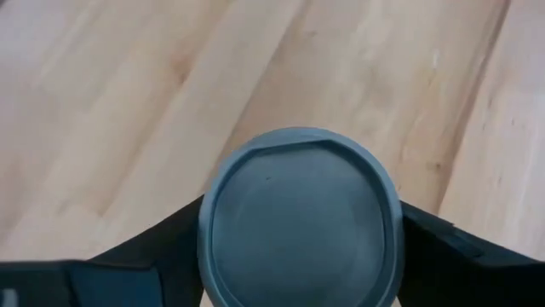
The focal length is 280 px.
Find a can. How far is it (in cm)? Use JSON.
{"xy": [299, 230], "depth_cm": 8.6}
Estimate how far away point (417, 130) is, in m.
0.177
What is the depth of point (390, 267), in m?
0.081
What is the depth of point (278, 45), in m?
0.190
